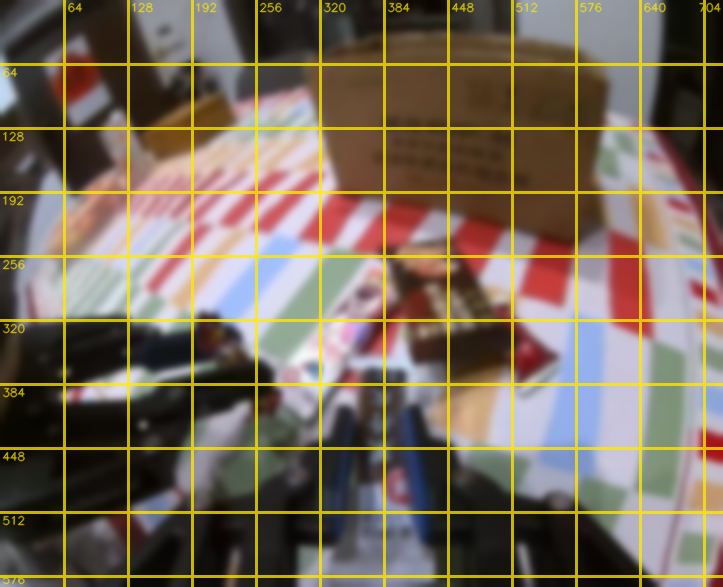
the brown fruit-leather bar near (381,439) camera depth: 10.8 cm
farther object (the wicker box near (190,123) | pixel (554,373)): the wicker box near (190,123)
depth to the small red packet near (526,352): 17.2 cm
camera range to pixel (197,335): 14.5 cm
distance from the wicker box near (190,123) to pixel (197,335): 69.3 cm
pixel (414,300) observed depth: 19.3 cm
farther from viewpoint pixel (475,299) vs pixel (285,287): pixel (285,287)
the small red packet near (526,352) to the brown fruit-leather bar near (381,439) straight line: 11.2 cm
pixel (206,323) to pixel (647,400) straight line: 27.1 cm
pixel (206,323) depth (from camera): 14.8 cm
